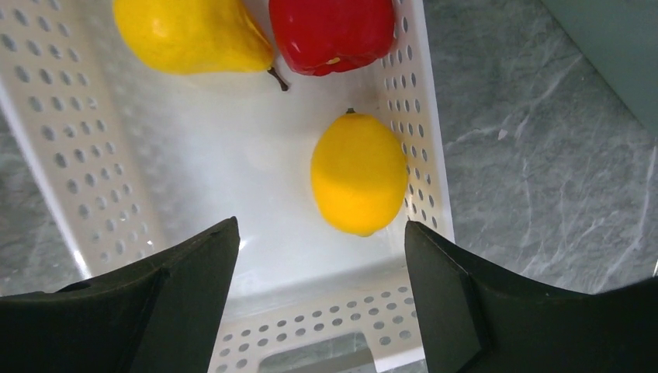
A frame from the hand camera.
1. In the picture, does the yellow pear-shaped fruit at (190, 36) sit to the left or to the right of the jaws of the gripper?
Left.
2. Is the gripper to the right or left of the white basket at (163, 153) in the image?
Right.
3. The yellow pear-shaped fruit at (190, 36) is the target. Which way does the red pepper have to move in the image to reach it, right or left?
Left.
